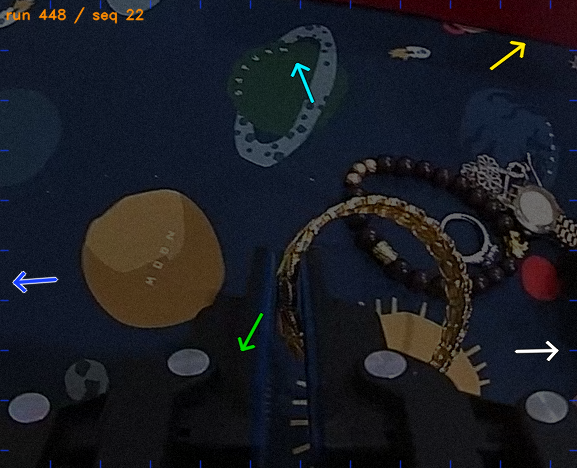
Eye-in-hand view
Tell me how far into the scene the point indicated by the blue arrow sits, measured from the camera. 15.4 centimeters.
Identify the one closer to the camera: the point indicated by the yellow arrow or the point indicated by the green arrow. The point indicated by the green arrow.
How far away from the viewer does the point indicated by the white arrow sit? 18.1 centimeters.
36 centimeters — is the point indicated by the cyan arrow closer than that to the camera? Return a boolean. True
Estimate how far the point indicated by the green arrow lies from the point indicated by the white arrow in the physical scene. 14.5 centimeters.
